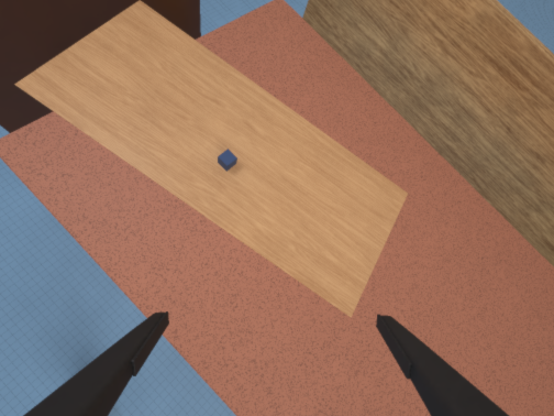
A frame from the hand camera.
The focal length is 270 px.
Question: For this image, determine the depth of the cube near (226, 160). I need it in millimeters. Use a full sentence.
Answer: Along the camera's viewing axis, the cube near (226, 160) is 426 millimeters out.

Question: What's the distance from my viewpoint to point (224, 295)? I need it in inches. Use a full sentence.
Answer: In this image, the depth of point (224, 295) is roughly 15.3 inches.

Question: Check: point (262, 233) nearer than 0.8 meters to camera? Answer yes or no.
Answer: yes

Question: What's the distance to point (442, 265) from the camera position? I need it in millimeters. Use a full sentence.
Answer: Measured from the camera, point (442, 265) is 492 millimeters away.

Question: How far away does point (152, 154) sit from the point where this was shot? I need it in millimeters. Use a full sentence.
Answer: In camera coordinates, point (152, 154) has a depth of 422 millimeters.

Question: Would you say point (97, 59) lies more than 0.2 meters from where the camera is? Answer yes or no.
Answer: yes

